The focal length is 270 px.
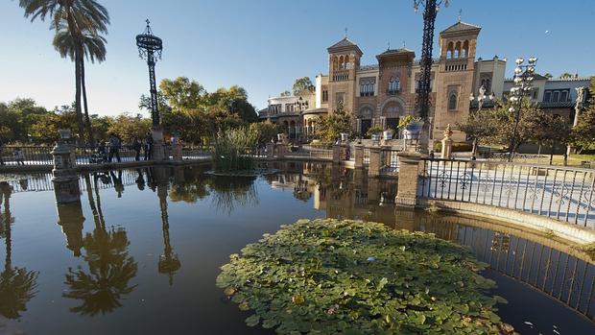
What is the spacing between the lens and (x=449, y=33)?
3331 cm

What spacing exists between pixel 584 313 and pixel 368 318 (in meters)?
2.35

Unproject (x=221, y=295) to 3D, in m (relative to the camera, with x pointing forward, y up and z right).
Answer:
(3.11, -1.48, -0.88)

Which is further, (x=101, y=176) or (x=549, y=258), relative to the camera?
(x=101, y=176)

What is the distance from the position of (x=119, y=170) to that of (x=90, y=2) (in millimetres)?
14173

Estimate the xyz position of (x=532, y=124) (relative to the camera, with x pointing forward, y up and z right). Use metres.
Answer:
(15.24, 2.45, 13.32)

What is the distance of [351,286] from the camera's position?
310 cm

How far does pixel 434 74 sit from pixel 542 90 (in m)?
13.5

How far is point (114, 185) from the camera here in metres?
9.82

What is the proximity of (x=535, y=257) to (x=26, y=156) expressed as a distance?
77.8ft

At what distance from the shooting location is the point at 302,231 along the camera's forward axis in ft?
16.0

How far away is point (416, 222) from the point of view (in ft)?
18.9

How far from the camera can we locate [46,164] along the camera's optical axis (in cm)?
1383

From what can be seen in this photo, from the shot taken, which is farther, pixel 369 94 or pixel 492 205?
pixel 369 94

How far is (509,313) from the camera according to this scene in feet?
9.30

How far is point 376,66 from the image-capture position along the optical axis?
3934cm

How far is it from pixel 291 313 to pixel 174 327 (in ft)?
3.72

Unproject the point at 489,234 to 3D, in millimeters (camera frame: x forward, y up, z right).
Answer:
(5094, -1275, 3651)

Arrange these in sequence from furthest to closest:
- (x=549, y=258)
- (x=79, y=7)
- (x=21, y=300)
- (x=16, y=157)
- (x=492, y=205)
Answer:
(x=79, y=7)
(x=16, y=157)
(x=492, y=205)
(x=549, y=258)
(x=21, y=300)

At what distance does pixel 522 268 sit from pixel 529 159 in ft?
55.2

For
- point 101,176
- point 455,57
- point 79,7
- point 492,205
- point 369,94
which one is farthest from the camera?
point 369,94

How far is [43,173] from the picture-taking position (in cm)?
1273

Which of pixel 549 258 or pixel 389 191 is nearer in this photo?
pixel 549 258
